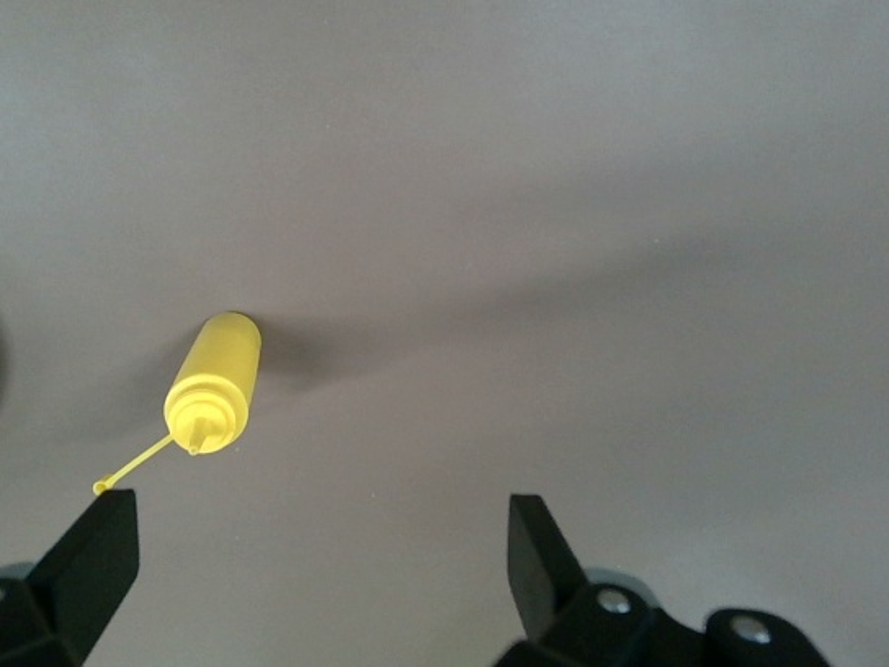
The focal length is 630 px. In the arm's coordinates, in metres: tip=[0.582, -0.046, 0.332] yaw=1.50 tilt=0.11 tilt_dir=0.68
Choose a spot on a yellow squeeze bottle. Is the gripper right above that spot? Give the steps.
Yellow squeeze bottle: at (211, 393)
Spot straight below the gripper: (319, 272)
Gap right in the image ≈ -0.062 m
Gap up in the image ≈ -0.042 m
Image right, in the arm's axes = (cos(yaw), sin(yaw)) = (cos(1.50), sin(1.50)) = (0.071, 0.997)
Image up, in the arm's axes = (-sin(yaw), cos(yaw)) = (-0.997, 0.071)
Move = gap right × image right + gap up × image up = -0.062 × (0.071, 0.997) + (-0.042) × (-0.997, 0.071) = (0.037, -0.065) m
New position = tip + move = (0.582, -0.046) + (0.037, -0.065) = (0.619, -0.111) m
Distance to move = √(0.037² + (-0.065)²) = 0.075 m
Lined up (within 0.02 m)? 0.075 ≥ 0.02, so no
